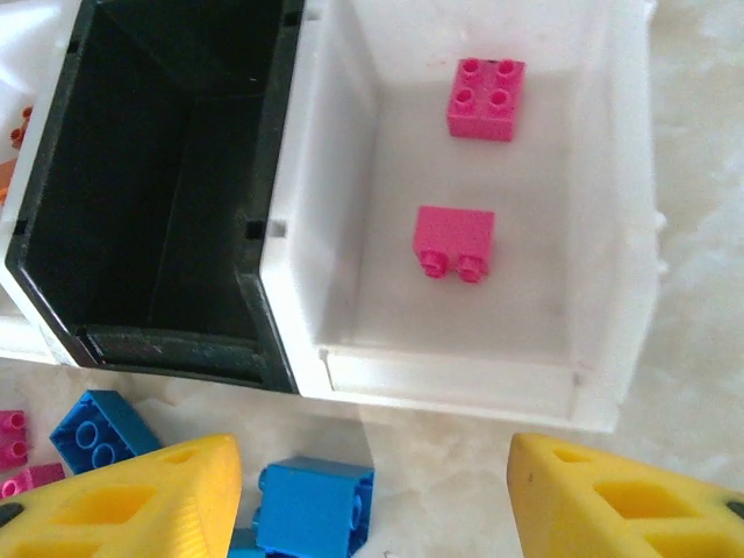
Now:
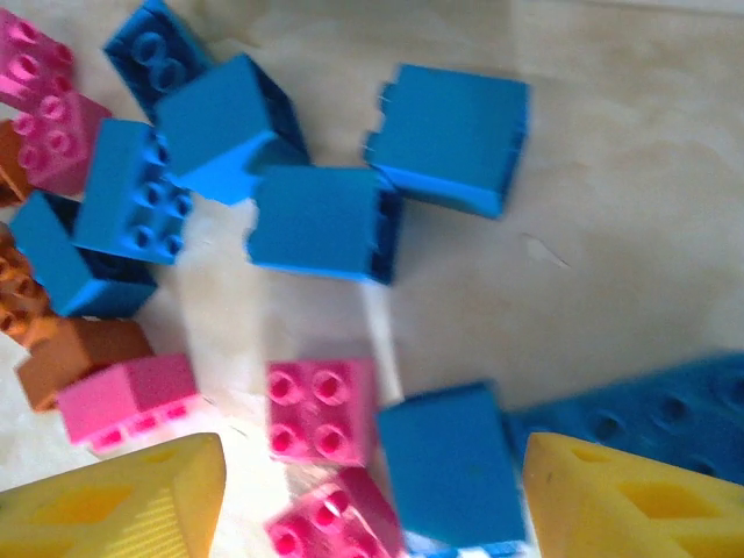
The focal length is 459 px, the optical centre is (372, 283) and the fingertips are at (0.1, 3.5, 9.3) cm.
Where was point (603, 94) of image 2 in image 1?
[421, 438]
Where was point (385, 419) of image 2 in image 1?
out of view
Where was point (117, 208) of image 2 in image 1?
out of view
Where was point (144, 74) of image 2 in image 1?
[86, 455]
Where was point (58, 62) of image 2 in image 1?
[12, 429]
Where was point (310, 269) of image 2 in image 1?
out of view
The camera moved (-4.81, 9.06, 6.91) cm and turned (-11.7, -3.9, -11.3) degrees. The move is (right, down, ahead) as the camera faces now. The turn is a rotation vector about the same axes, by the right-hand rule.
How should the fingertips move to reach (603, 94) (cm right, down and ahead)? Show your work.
Match in image 1: (421, 438)
Lens distortion: small
With the camera's turn undone = (421, 438) rotated by (11.7, 3.9, 11.3) degrees = (428, 350)
Parallax in y = 350 - 94 = 256 px
Pixels from centre = 350 - 283 = 67 px
Depth = (focal length * move down - pixels from centre * move ahead) / parallax = (459 * 9.06 - 67 * 6.91) / 256 = (4158.54 - 462.97) / 256 = 3695.57 / 256 = 14.4 cm
Right of the camera ≈ 7.3 cm
Down from the camera ≈ -6.1 cm
From the fingertips = (right, down, depth) - fingertips = (7.3, -6.1, 14.4) - (0.1, 3.5, 9.3) = (7.2, -9.6, 5.1) cm
If I closed now, would that point be between the fingertips? no
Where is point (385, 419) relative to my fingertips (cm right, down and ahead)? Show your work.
Match in image 1: out of view, so can't triangulate
Estimated depth ≈ 12.3 cm
Right of the camera = (x - centre x) * depth / focal length = (385 - 372) * 12.3 / 459 = 0.3 cm
Down from the camera = (y - centre y) * depth / focal length = (419 - 283) * 12.3 / 459 = 3.6 cm
From the fingertips = (right, down, depth) - fingertips = (0.3, 3.6, 12.3) - (0.1, 3.5, 9.3) = (0.2, 0.1, 3.0) cm
If I closed now, would that point be between the fingertips? no
